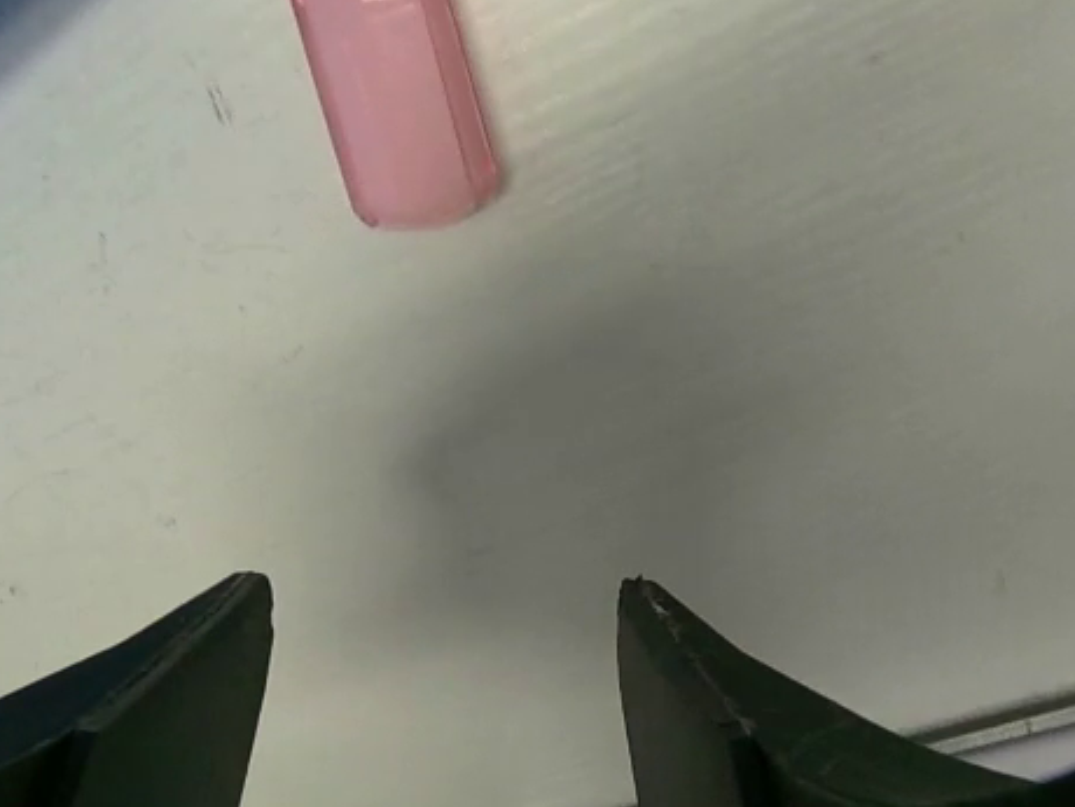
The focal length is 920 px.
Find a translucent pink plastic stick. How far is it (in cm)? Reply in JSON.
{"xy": [389, 64], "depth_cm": 16.0}
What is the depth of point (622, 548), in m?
0.212
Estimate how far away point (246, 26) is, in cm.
16.4
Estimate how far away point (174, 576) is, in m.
0.235
